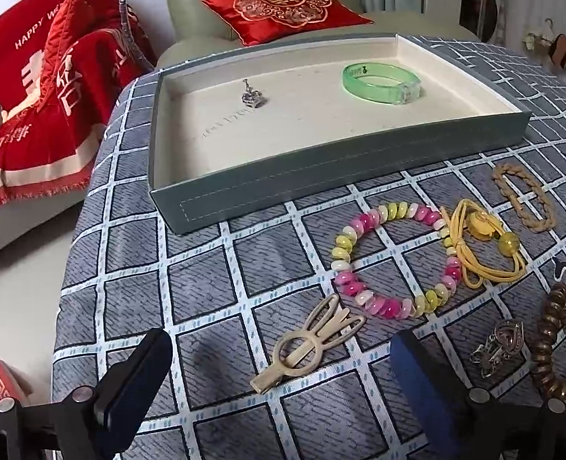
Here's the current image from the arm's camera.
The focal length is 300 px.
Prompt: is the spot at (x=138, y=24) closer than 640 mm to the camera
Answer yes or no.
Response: No.

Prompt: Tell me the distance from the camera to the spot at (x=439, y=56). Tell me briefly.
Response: Approximately 259 mm.

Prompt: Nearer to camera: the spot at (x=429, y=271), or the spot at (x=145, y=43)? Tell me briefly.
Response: That would be the spot at (x=429, y=271).

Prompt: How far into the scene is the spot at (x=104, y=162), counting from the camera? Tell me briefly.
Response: Close to 224 mm.

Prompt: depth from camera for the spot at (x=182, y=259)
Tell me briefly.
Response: Maybe 157 mm.

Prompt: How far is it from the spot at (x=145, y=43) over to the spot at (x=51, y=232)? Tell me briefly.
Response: Around 910 mm, point to point.

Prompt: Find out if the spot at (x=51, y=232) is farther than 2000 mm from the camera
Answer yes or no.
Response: No.

